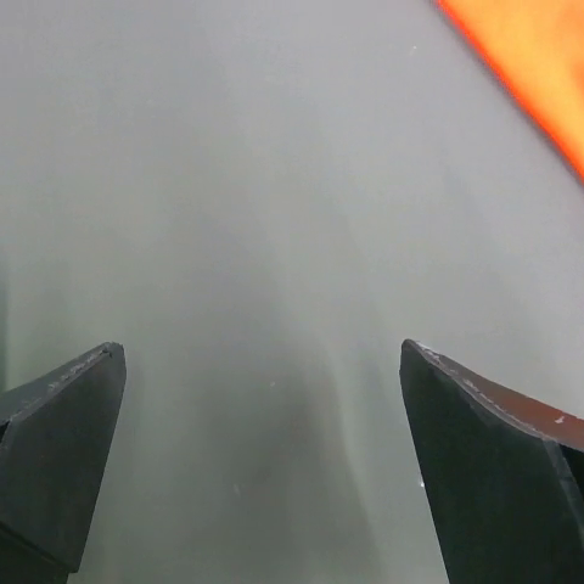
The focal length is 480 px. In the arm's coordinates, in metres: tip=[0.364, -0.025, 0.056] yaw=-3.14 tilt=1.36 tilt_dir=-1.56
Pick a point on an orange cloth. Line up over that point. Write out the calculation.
Orange cloth: at (565, 55)
Going straight down, the gripper lands at: (263, 392)
Offset right in the picture ≈ 0.157 m
Offset up in the picture ≈ 0.172 m
Picture right, in the arm's axes = (cos(yaw), sin(yaw)) = (cos(-3.14), sin(-3.14)) = (-1.000, -0.002)
Picture up, in the arm's axes = (-sin(yaw), cos(yaw)) = (0.002, -1.000)
Move = offset right × picture right + offset up × picture up = 0.157 × (-1.000, -0.002) + 0.172 × (0.002, -1.000) = (-0.157, -0.172) m
Goal = tip + move = (0.364, -0.025) + (-0.157, -0.172) = (0.207, -0.197) m
Length of the move = √((-0.157)² + (-0.172)²) = 0.233 m
Lined up before the move (within 0.02 m)? 0.233 ≥ 0.02, so no
